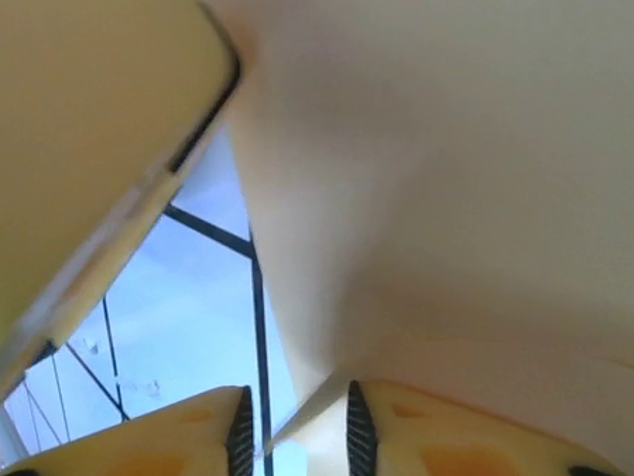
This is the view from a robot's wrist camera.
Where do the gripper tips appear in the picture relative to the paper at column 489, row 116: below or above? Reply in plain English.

In the picture, the gripper tips are below the paper at column 489, row 116.

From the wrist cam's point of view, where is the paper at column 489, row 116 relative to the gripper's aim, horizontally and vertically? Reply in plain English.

About 2.2 centimeters right and 5.2 centimeters up.

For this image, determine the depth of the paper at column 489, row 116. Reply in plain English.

It's roughly 6.8 centimeters from the lens.

